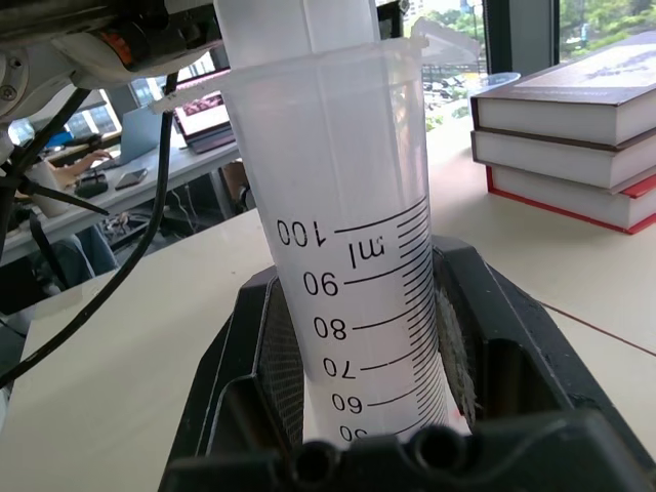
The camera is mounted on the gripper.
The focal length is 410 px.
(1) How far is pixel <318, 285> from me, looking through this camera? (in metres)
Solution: Close to 0.073 metres.
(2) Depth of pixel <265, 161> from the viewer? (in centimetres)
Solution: 6.8 centimetres, roughly.
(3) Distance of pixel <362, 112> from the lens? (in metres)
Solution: 0.063 metres from the camera.
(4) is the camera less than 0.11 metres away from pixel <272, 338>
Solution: yes
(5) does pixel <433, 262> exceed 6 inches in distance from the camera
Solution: no
